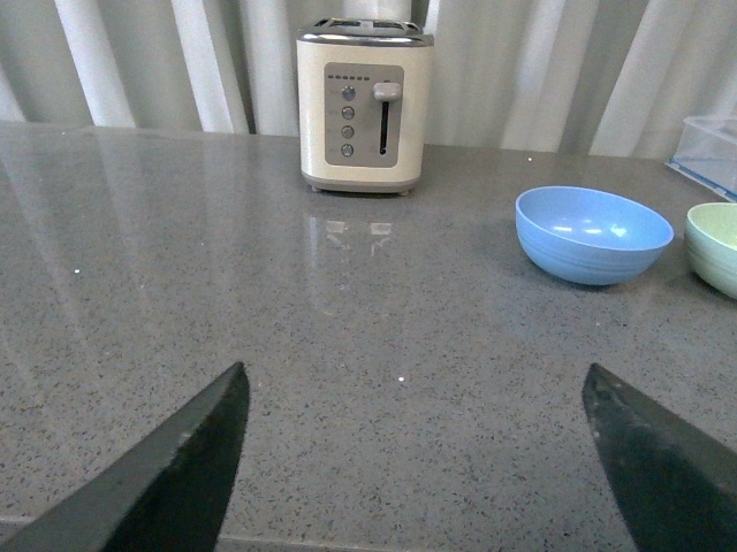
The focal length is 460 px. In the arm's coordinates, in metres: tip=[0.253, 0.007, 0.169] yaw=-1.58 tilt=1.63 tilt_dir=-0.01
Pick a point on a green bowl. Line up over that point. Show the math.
Green bowl: at (716, 246)
Spot straight below the gripper: below the image
Gap right in the image ≈ 0.291 m
Gap up in the image ≈ 0.281 m
Image right, in the arm's axes = (cos(yaw), sin(yaw)) = (cos(-1.58), sin(-1.58)) = (-0.009, -1.000)
Image up, in the arm's axes = (-sin(yaw), cos(yaw)) = (1.000, -0.009)
Move = gap right × image right + gap up × image up = 0.291 × (-0.009, -1.000) + 0.281 × (1.000, -0.009) = (0.278, -0.294) m
Target = tip + move = (0.253, 0.007) + (0.278, -0.294) = (0.531, -0.287) m
Distance to move = √(0.278² + (-0.294)²) = 0.405 m
Lined up before the move (within 0.02 m)? 0.405 ≥ 0.02, so no
